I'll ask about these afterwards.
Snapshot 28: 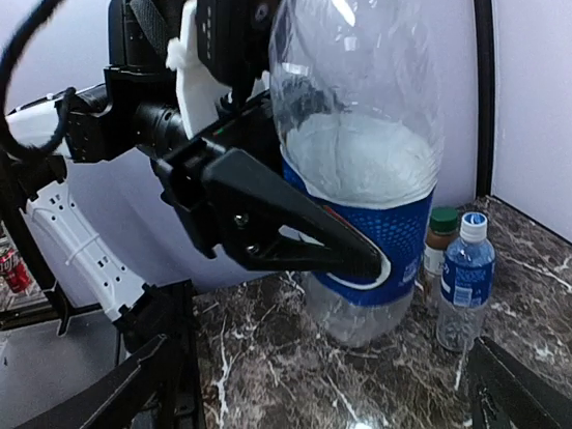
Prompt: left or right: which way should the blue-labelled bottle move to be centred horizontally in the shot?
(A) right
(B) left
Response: (B) left

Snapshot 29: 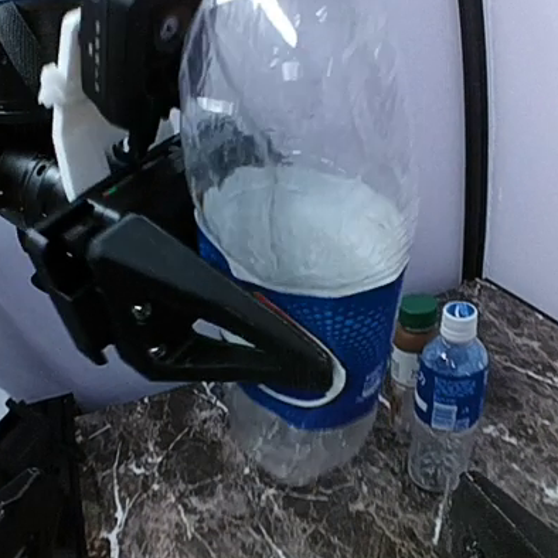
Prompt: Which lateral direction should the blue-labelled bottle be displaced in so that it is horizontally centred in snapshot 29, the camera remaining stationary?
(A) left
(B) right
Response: (A) left

